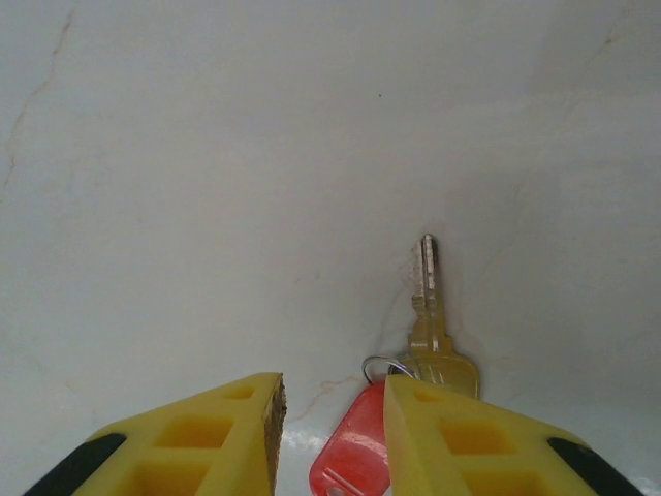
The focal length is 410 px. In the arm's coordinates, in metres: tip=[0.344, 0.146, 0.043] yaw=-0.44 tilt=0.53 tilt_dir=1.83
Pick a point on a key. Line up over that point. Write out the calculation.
Key: pixel (429, 333)
Where the gripper would land: (368, 353)
Offset right in the picture ≈ 0.017 m
Offset up in the picture ≈ 0.008 m
Picture right, in the arm's axes = (cos(yaw), sin(yaw)) = (cos(-0.44), sin(-0.44)) = (0.905, -0.426)
Picture up, in the arm's axes = (-sin(yaw), cos(yaw)) = (0.426, 0.905)
Move = offset right · picture right + offset up · picture up = 0.017 · (0.905, -0.426) + 0.008 · (0.426, 0.905) = (0.019, 0.000) m
Goal = tip + move = (0.344, 0.146) + (0.019, 0.000) = (0.363, 0.146) m
Length of the move = √(0.019² + 0.000²) = 0.019 m
Lined up before the move (within 0.02 m)? 0.019 < 0.02, so yes
